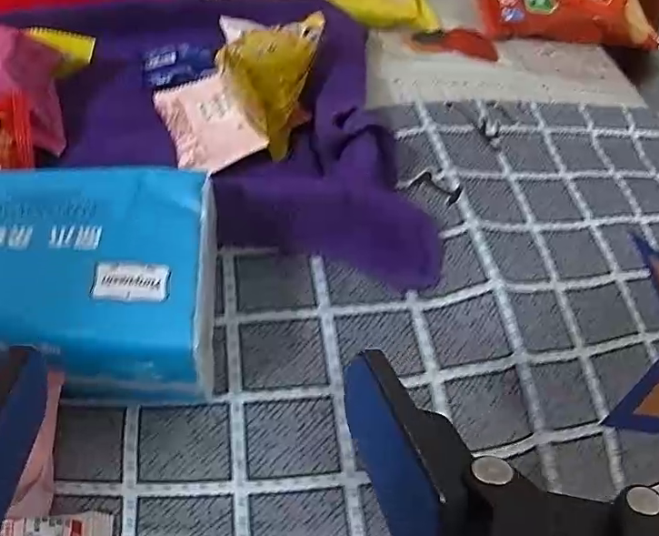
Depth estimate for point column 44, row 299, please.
17.7 cm

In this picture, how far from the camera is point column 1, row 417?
7.7 cm

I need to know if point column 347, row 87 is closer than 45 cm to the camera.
yes

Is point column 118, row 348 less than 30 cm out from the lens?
yes

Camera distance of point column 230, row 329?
24.5 cm

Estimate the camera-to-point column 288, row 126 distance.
30.3 cm

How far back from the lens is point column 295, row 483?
20.7 cm

